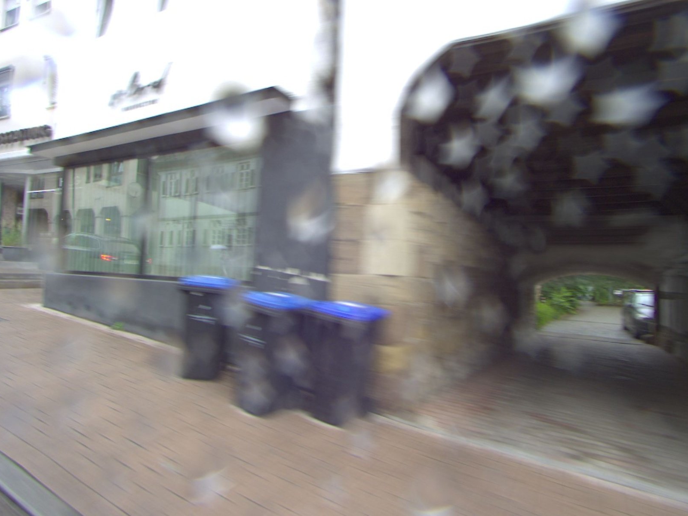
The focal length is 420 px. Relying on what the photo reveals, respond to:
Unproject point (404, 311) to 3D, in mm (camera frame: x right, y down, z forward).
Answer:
(624, 533, 4354)

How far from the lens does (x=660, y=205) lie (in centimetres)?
959

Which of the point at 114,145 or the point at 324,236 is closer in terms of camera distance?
the point at 324,236

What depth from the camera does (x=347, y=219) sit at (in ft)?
15.0

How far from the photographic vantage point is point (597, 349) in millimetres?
11141

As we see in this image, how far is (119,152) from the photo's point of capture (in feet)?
21.5

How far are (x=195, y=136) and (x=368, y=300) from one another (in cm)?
328

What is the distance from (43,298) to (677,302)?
47.2 ft

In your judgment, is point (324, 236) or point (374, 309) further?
point (324, 236)

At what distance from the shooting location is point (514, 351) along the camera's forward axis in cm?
971

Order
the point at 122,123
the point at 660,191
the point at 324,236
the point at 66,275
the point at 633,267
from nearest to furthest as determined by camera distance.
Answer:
the point at 324,236 → the point at 122,123 → the point at 66,275 → the point at 660,191 → the point at 633,267

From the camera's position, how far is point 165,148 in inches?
239

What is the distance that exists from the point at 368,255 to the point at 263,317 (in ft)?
4.21

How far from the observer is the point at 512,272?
1067cm

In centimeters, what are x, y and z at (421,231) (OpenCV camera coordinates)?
(88, -28, 481)

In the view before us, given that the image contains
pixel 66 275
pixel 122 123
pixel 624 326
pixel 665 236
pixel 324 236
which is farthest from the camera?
pixel 624 326

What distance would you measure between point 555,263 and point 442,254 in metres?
19.5

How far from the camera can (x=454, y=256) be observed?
605 centimetres

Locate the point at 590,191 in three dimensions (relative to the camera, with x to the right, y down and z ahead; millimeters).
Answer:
(5091, -1311, 8814)

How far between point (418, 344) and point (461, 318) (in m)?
1.84

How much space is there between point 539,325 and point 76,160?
1449cm

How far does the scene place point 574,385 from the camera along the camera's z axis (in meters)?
6.69

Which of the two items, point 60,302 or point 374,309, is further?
point 60,302
